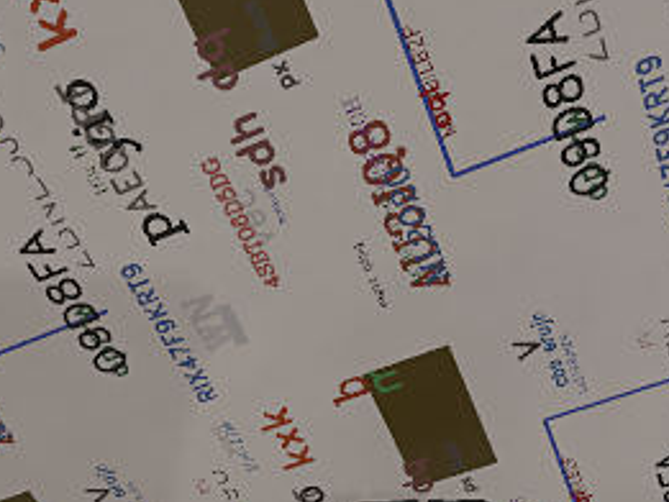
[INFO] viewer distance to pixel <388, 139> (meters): 0.078
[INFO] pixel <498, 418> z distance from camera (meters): 0.092
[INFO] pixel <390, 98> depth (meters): 0.076
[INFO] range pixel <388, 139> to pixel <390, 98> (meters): 0.004
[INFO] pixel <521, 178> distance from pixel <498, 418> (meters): 0.028
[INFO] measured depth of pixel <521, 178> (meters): 0.080
